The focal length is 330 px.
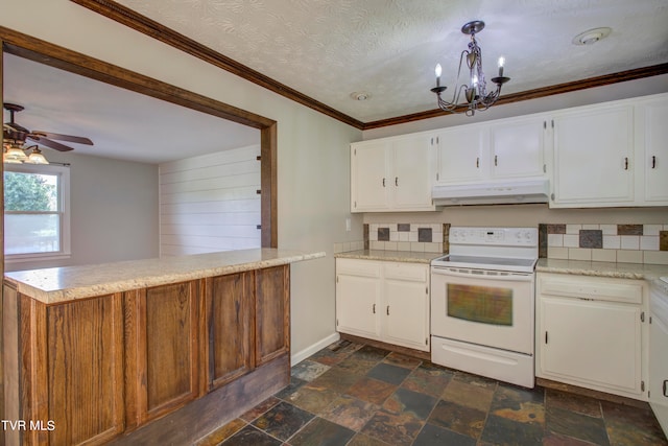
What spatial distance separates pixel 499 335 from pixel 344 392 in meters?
1.24

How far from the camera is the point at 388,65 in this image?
2363 mm

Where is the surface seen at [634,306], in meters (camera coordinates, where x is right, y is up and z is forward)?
(1.92, -0.53, 2.11)

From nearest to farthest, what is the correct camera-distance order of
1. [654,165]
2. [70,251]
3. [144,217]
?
[654,165] < [70,251] < [144,217]

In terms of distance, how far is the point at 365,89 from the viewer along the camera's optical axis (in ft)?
9.17

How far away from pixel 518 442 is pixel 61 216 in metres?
6.19

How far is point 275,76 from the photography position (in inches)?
99.3

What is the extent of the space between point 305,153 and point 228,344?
5.67ft

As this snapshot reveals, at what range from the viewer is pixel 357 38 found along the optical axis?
6.58 ft

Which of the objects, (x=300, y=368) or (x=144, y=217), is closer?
(x=300, y=368)

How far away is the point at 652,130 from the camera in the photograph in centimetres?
226

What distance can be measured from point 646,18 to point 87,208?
6709 millimetres

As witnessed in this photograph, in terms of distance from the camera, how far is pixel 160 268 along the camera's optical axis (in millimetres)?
1556

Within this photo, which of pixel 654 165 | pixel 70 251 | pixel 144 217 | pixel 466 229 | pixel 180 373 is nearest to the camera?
pixel 180 373

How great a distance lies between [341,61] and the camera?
2.30m

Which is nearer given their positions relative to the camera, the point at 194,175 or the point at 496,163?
the point at 496,163

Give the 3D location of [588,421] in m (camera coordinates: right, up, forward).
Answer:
(1.55, -1.21, 2.00)

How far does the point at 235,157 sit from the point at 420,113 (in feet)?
9.24

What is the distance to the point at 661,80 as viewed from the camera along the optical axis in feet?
8.01

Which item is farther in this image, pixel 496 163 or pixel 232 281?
pixel 496 163

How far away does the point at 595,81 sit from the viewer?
8.52 feet

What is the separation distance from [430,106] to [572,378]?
2.51 m

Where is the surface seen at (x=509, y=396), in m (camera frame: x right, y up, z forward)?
(1.22, -1.21, 2.29)
